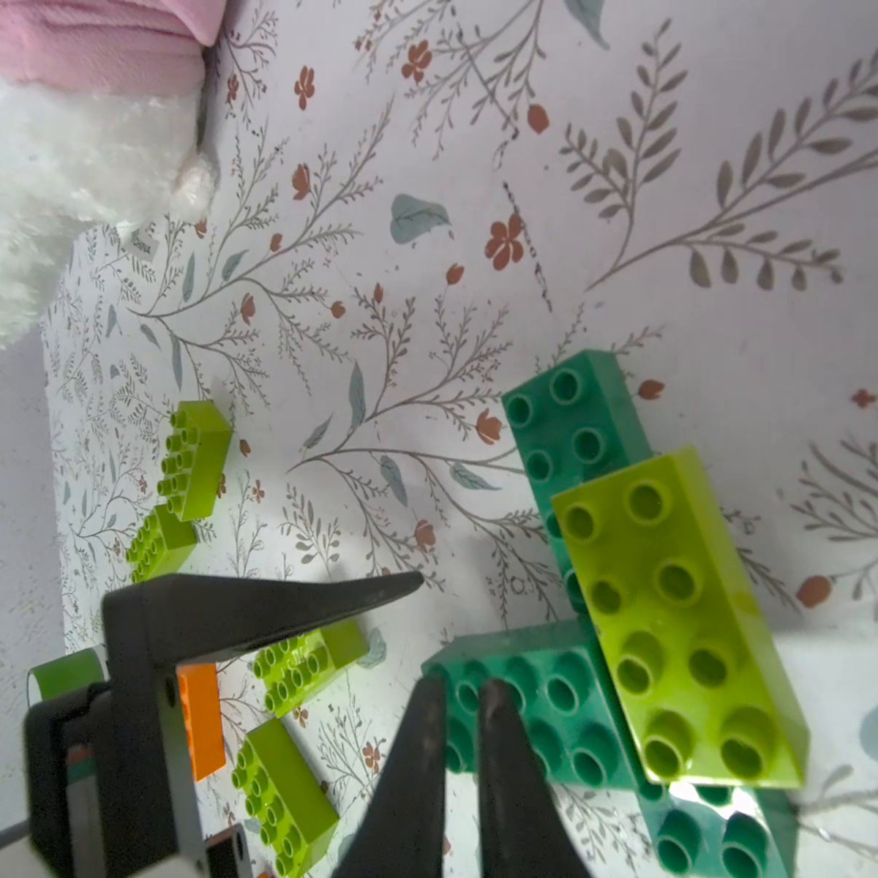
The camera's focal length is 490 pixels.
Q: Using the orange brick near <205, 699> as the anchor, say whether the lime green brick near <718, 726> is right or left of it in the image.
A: Right.
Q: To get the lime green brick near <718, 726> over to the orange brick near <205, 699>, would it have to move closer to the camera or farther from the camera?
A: Farther.
